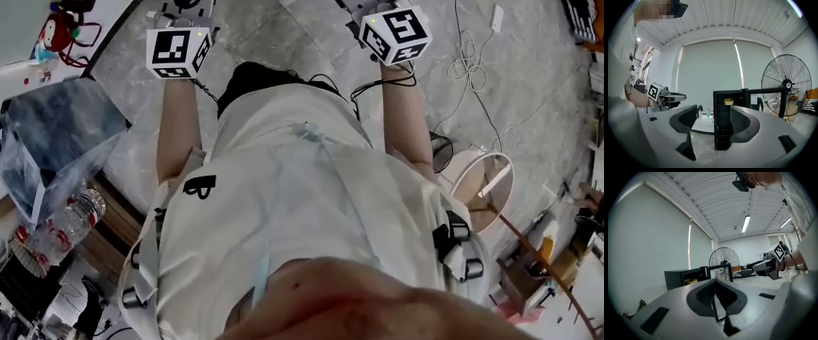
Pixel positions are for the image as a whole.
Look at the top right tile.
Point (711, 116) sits 42.6 in from the camera.
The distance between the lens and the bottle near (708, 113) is 37.9 in.
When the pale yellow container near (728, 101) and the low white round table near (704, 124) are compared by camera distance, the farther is the low white round table.
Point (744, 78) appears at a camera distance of 43.4 in.
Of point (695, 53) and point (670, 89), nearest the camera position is point (670, 89).
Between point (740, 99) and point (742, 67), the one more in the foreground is point (740, 99).
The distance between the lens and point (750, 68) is 43.5 in.
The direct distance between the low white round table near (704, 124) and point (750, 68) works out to 69.6 in.
